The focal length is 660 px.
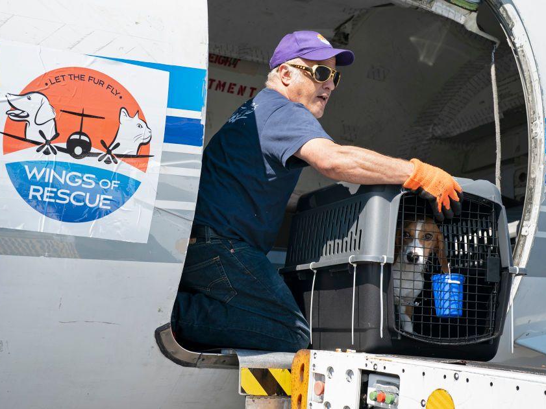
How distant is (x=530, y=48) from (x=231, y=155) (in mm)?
1384

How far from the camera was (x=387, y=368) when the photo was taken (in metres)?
1.79

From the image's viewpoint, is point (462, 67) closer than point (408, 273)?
No

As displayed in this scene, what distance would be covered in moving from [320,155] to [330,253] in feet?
1.49

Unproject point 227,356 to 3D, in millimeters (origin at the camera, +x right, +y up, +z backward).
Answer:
(-159, -530, -2316)

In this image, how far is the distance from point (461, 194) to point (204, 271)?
97cm

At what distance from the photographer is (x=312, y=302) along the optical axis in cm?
265

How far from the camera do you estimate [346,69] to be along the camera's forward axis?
4.68 meters

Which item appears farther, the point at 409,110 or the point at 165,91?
the point at 409,110

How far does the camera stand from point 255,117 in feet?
8.39

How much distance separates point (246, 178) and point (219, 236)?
0.25m

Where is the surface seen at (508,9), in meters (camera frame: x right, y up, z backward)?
(1.02, 0.84, -2.86)

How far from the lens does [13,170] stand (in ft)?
6.63

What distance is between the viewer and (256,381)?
2.23m

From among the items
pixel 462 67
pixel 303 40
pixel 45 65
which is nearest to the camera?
pixel 45 65

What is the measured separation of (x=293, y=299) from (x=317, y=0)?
7.41ft

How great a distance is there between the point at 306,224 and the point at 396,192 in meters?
0.60

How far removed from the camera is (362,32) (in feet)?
14.8

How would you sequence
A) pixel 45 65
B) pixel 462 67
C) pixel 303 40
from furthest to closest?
pixel 462 67
pixel 303 40
pixel 45 65

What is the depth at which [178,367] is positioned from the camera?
7.40 ft

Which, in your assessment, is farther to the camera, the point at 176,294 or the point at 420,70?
the point at 420,70

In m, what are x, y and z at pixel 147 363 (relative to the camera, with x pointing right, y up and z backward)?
(-0.42, -0.53, -2.20)

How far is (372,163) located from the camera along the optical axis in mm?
2227
